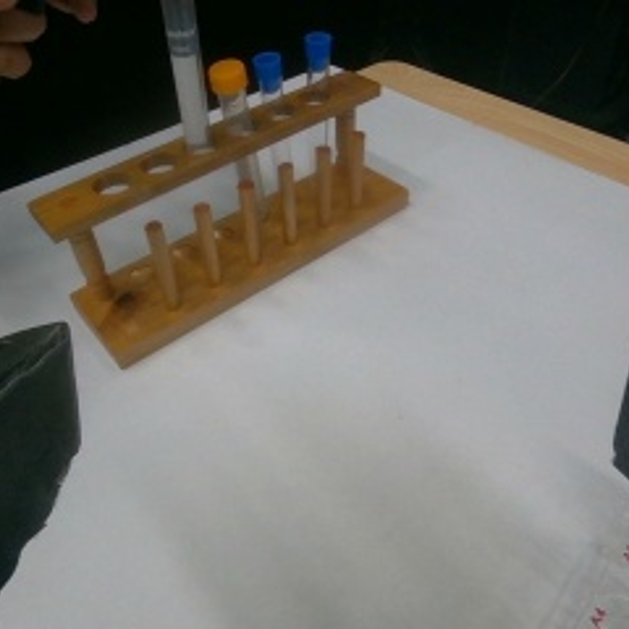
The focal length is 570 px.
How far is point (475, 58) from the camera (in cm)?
155.3
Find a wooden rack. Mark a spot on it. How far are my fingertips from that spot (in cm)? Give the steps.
Where the fingertips would meet: pixel (332, 347), depth: about 11.2 cm
Wooden rack: pixel (142, 305), depth: about 34.9 cm
Forward = object depth - fingertip depth = 34.9 - 11.2 = 23.7 cm
Right of the fingertips: about -9.7 cm
Down from the fingertips: about -1.2 cm
Straight-line distance = sqrt(forward^2 + right^2 + down^2) = sqrt(23.7^2 + (-9.7)^2 + (-1.2)^2) = 25.6 cm
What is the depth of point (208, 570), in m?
0.245
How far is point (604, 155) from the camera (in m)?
0.495
